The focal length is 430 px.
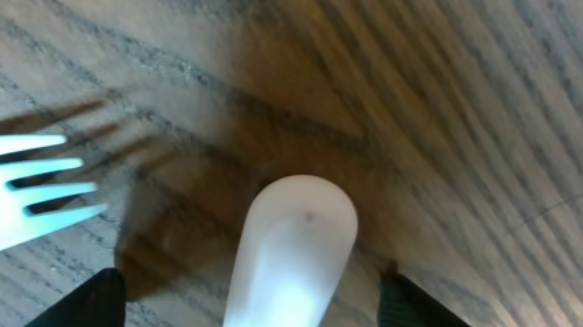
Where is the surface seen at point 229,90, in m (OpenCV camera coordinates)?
(-0.012, -0.014, 0.082)

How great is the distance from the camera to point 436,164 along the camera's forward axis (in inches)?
3.56

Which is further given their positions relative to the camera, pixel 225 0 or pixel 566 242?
pixel 566 242

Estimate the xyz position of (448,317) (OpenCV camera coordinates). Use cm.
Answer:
(2.6, 2.6, 7.6)

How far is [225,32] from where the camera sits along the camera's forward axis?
0.256 ft

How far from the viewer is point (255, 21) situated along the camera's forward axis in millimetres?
78

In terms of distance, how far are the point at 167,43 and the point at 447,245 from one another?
7.2cm

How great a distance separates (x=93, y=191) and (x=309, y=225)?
0.046m

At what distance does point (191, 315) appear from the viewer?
10.2cm

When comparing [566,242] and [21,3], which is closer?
[21,3]

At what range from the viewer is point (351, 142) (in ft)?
0.287

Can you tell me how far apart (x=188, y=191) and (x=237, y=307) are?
2.7cm

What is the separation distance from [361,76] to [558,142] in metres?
0.042

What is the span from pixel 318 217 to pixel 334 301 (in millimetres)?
25

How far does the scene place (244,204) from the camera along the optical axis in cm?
9.2

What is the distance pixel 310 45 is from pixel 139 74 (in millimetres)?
33

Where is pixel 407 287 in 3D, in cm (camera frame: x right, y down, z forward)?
(2.2, 2.4, 8.8)

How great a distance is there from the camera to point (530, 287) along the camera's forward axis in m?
0.103

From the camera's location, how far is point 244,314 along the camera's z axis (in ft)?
0.304

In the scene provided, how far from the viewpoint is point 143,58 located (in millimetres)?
79
